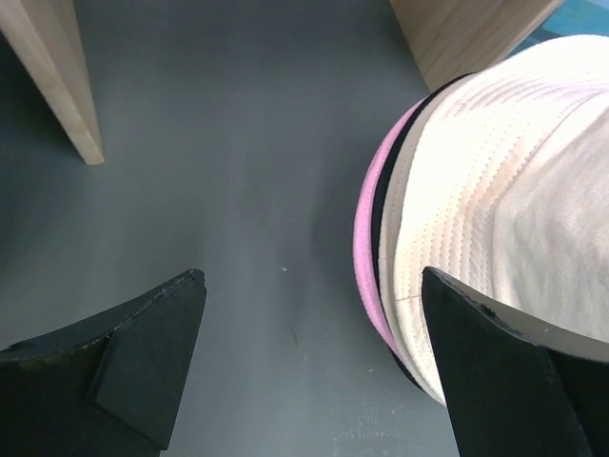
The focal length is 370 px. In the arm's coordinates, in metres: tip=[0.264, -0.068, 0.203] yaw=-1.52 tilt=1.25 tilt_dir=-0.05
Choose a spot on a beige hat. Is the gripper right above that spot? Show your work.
Beige hat: at (506, 204)
Spot straight below the gripper: (253, 327)
Offset right in the image: about 0.105 m
Offset up in the image: about 0.046 m
Image right, in the arm's axes = (cos(yaw), sin(yaw)) = (cos(-1.52), sin(-1.52)) = (0.051, -0.999)
Image up, in the arm's axes = (-sin(yaw), cos(yaw)) = (0.999, 0.051)
Move = offset right * image right + offset up * image up = 0.105 * (0.051, -0.999) + 0.046 * (0.999, 0.051) = (0.051, -0.103) m
New position = tip + move = (0.264, -0.068) + (0.051, -0.103) = (0.315, -0.171) m
Length of the move = sqrt(0.051^2 + (-0.103)^2) = 0.115 m
Lined up (within 0.02 m)? 0.115 >= 0.02, so no
